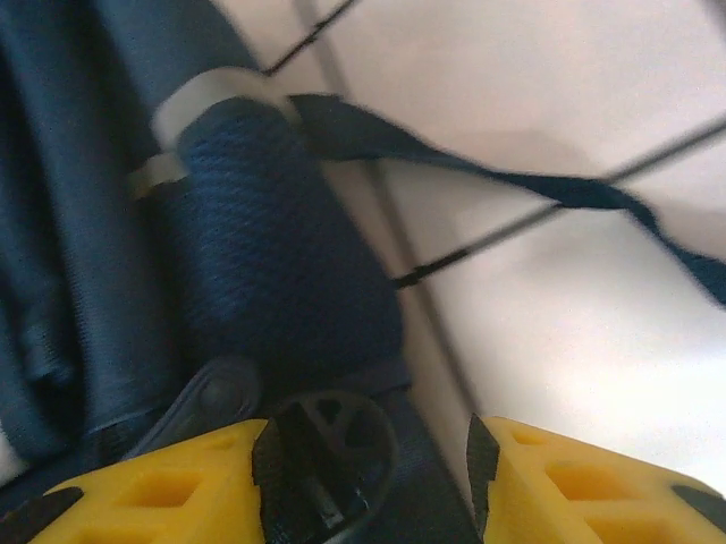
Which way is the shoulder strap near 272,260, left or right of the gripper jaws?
I'm going with left.
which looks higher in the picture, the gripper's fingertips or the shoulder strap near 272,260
The shoulder strap near 272,260 is higher in the picture.
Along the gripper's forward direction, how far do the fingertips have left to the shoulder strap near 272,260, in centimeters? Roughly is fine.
3 centimeters along the approach axis.
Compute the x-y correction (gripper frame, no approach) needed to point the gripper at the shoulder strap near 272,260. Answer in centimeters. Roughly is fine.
It's 2 centimeters to the left and 3 centimeters up.
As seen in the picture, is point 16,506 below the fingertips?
Yes.
